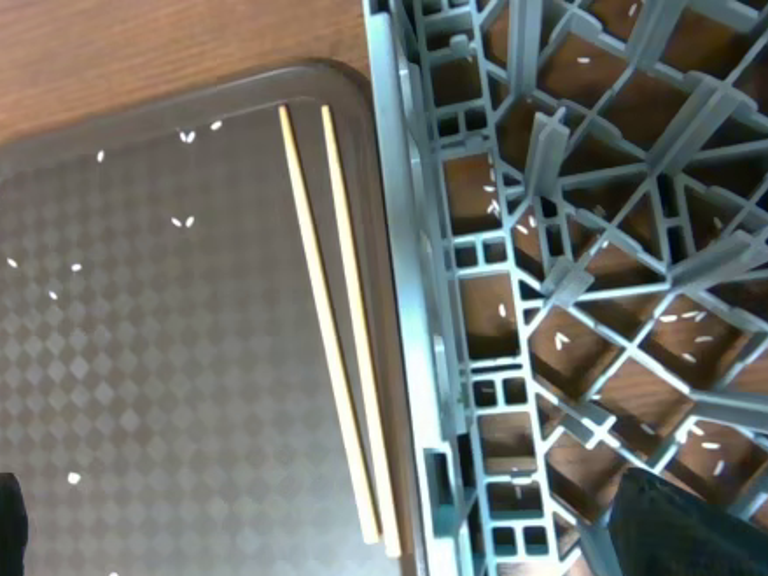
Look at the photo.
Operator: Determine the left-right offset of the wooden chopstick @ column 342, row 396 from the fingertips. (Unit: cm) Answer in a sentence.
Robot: The sideways correction needed to align the end effector with the wooden chopstick @ column 342, row 396 is 0.8 cm right.
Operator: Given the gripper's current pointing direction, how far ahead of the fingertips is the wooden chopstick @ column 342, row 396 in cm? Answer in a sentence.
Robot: The wooden chopstick @ column 342, row 396 lies ahead of the gripper tips, along the gripper axis, by 17.7 cm.
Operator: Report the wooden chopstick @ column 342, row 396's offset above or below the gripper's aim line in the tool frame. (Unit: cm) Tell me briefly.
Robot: It's 9.0 cm down in the gripper's frame.
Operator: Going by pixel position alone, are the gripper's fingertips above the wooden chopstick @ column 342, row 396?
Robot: No.
